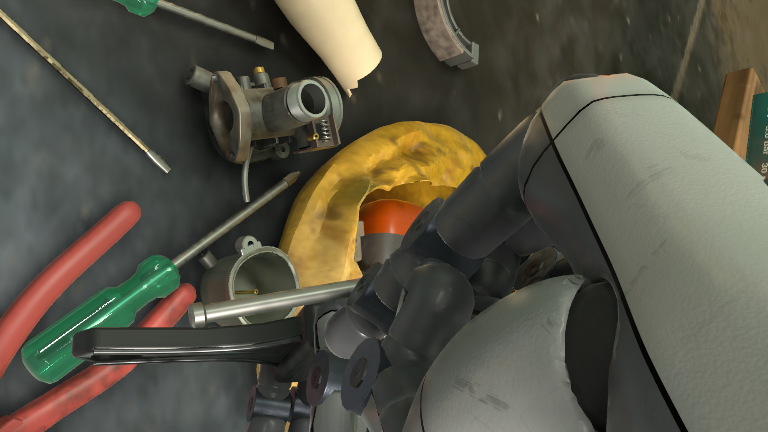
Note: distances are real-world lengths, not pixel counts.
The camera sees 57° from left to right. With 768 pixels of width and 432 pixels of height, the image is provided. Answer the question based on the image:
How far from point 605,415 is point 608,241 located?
0.024 m

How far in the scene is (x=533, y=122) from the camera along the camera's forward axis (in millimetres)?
136

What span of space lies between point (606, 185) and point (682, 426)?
4.1 cm

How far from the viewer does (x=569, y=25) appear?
72.8cm

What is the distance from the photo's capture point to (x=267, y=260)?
1.341 ft

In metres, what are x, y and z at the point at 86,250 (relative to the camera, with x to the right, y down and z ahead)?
(-0.146, 0.017, 0.350)

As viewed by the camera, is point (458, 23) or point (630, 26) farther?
point (630, 26)

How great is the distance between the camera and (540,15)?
2.269 feet

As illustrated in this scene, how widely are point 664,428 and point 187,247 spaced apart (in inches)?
14.02

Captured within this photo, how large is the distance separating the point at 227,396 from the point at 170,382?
0.037m

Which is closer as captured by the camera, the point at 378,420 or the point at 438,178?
the point at 378,420

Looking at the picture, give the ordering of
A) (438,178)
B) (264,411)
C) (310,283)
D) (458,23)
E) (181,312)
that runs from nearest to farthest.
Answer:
(264,411), (181,312), (310,283), (438,178), (458,23)

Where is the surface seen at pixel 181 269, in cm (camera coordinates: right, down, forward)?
(-11.3, 3.0, 40.0)

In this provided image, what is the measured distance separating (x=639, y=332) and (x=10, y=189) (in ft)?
1.092

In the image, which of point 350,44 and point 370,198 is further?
point 370,198

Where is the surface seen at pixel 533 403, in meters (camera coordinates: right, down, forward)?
(0.020, 0.025, 0.097)

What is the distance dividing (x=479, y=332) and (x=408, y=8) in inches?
19.16

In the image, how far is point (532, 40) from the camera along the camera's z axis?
2.221 ft

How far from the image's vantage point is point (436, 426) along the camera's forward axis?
10.9cm

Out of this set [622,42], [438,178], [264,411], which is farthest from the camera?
[622,42]

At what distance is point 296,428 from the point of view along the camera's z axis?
28.6 cm

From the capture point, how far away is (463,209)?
155 millimetres

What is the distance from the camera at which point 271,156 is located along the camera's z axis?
44.5 centimetres
